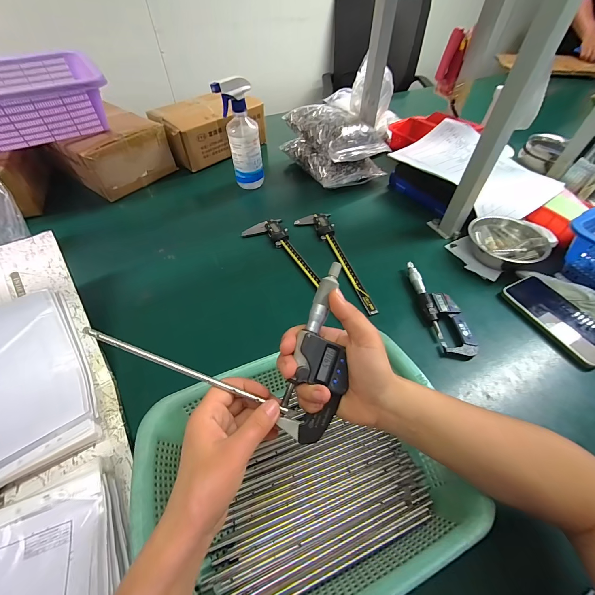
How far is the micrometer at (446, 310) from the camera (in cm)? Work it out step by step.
Opposite edges: (411, 262), (462, 358)
True size ≈ 17.4 cm
Size in the image = √((462 - 411)² + (358 - 262)²) = 109 px
Focal length ≈ 280 px
Distance = focal length × true size / size in the image = 280 × 17.4 / 109 = 44.7 cm
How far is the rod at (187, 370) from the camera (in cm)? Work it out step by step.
Opposite edges: (83, 330), (294, 415)
True size ≈ 19.8 cm
Size in the image = √((294 - 83)² + (415 - 330)²) = 227 px
Distance = focal length × true size / size in the image = 280 × 19.8 / 227 = 24.4 cm
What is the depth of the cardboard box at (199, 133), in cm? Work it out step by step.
Opposite edges: (167, 141), (264, 111)
True size ≈ 27.9 cm
Size in the image = √((264 - 167)² + (141 - 111)²) = 102 px
Distance = focal length × true size / size in the image = 280 × 27.9 / 102 = 76.6 cm
